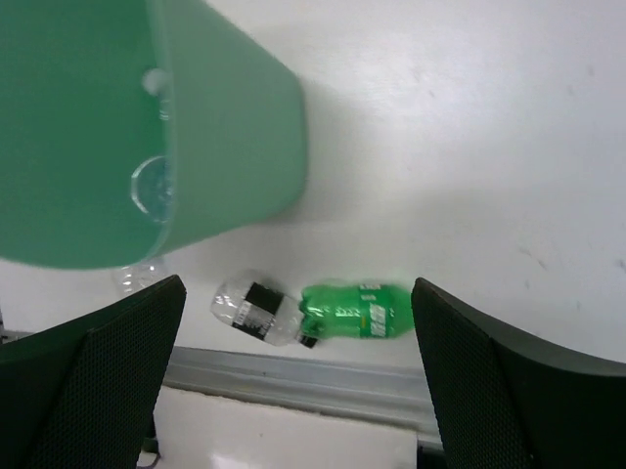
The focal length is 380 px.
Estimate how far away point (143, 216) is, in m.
0.414
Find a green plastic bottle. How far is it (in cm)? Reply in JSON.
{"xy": [359, 312], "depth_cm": 40.9}
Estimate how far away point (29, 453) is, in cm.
7.2
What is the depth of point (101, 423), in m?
0.093
